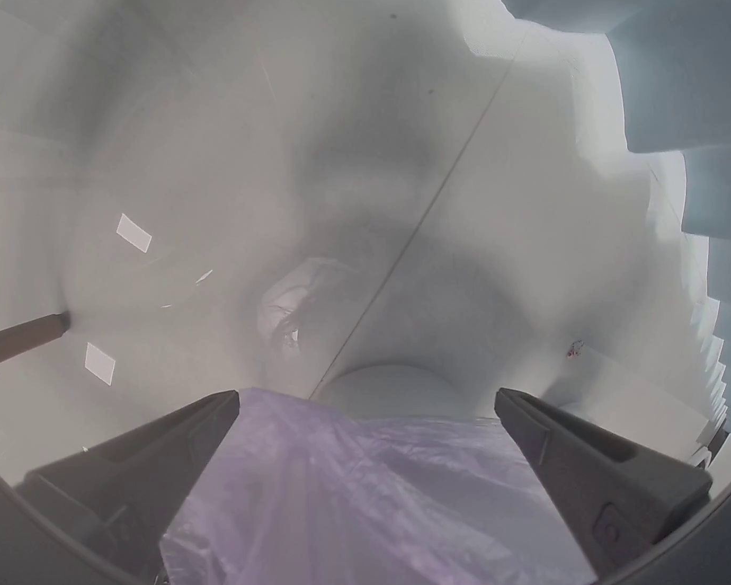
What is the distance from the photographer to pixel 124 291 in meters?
0.213

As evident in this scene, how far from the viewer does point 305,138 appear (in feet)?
0.661

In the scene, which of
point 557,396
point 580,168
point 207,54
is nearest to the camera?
point 207,54

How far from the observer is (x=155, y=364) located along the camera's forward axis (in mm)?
235

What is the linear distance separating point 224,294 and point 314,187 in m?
0.123

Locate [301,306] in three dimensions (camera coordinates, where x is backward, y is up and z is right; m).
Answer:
(-0.241, -0.013, -0.056)

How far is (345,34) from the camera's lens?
0.579ft

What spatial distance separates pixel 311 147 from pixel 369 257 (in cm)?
10.5

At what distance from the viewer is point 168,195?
198mm

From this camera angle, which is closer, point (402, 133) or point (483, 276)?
point (402, 133)

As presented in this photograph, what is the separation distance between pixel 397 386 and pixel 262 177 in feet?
0.757

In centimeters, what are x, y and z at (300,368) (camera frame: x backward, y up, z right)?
(-25.7, -7.3, -6.1)

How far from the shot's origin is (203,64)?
0.168 metres

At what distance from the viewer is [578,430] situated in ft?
0.175

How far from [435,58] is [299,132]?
0.472 ft

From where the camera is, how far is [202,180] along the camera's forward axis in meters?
0.199

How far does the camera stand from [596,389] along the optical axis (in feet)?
1.102

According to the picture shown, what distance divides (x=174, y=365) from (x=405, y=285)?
240 millimetres

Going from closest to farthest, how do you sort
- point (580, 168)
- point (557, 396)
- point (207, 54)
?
1. point (207, 54)
2. point (580, 168)
3. point (557, 396)

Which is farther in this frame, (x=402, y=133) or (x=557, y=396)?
(x=557, y=396)

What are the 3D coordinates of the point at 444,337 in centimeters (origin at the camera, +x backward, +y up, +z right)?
(-26.9, -4.6, 7.8)

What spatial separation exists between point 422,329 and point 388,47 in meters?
0.262
